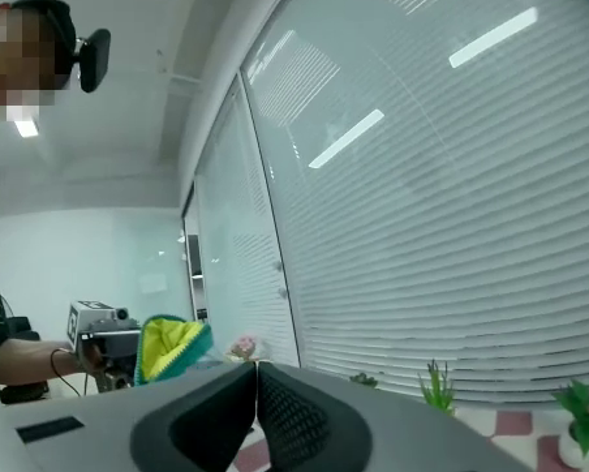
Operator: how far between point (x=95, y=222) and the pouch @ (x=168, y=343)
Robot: 2648 mm
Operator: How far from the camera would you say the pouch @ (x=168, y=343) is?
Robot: 165 mm
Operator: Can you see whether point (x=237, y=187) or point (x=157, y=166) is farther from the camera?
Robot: Point (x=157, y=166)
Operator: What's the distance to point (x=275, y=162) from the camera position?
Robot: 753 mm
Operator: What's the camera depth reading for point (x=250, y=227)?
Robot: 899 mm
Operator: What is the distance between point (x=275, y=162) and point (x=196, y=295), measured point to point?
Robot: 2016 mm
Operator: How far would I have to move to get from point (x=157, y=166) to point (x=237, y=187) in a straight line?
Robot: 2265 mm
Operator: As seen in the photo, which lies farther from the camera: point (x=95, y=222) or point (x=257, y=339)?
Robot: Point (x=95, y=222)
